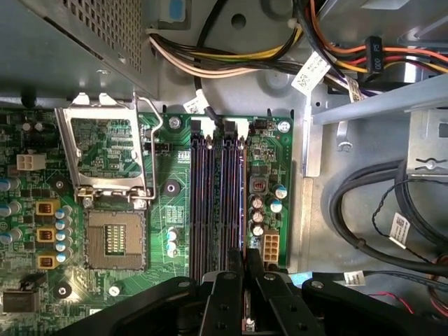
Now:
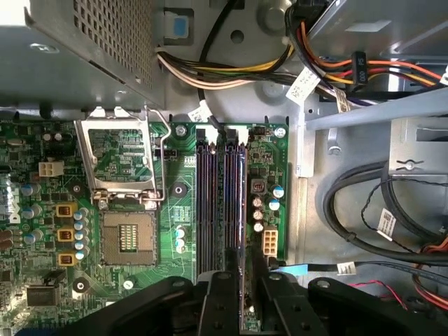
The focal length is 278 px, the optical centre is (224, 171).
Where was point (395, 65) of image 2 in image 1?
[413, 53]
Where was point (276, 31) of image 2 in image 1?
[281, 16]
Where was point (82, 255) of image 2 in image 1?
[63, 257]
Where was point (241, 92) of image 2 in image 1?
[242, 81]
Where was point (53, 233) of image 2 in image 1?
[33, 232]
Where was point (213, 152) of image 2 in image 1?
[209, 146]
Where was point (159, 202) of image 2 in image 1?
[150, 201]
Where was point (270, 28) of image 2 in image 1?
[275, 12]
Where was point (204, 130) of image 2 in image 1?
[199, 122]
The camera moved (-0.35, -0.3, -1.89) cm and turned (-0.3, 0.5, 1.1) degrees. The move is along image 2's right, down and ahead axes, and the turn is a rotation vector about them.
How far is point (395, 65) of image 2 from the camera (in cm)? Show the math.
In image 1: (413, 53)
Lens distortion: small
Without the rotation = (413, 53) rotated by (0.3, -0.5, -1.1) degrees = (408, 48)
Parallax in y = 48 - 65 = -17 px
Pixels from centre = 48 - 171 = -123 px
Depth = (focal length × move down - pixels from centre × move ahead) / parallax = (278 × (-0.3) - (-123) × (-1.89)) / (-17) = (-83.4 - 232.47) / (-17) = -315.87 / (-17) = 18.6 cm
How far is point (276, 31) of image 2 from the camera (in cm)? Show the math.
In image 1: (281, 16)
Lens distortion: small
Without the rotation = (281, 16) rotated by (0.3, -0.5, -1.1) degrees = (276, 13)
Parallax in y = 13 - 31 = -18 px
Pixels from centre = 13 - 171 = -158 px
Depth = (focal length × move down - pixels from centre × move ahead) / parallax = (278 × (-0.3) - (-158) × (-1.89)) / (-18) = (-83.4 - 298.62) / (-18) = -382.02 / (-18) = 21.2 cm
